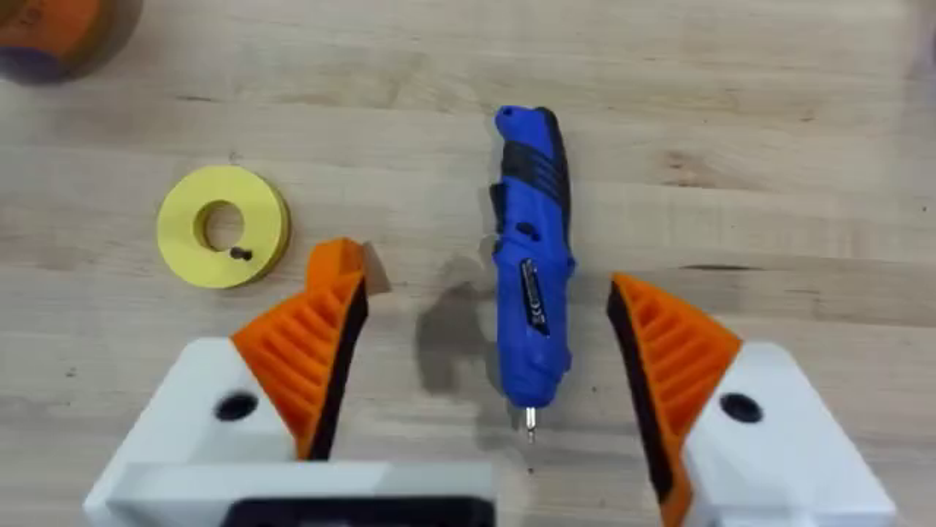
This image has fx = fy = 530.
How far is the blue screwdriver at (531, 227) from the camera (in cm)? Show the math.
Physical size ≈ 20.0 cm
Opposite edges: (526, 109), (541, 407)
Size in the image = √((541 − 526)² + (407 − 109)²) = 298 px
Distance from the camera = focal length × physical size ÷ size in the image = 530 × 20.0 ÷ 298 = 35.6 cm
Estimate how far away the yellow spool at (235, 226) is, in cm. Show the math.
Physical size ≈ 9.3 cm
Opposite edges: (157, 226), (288, 226)
Size in the image = 288 − 157 = 131 px
Distance from the camera = focal length × physical size ÷ size in the image = 530 × 9.3 ÷ 131 = 37.6 cm
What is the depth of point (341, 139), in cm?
40.3
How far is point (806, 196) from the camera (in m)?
0.396
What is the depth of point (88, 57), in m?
0.411
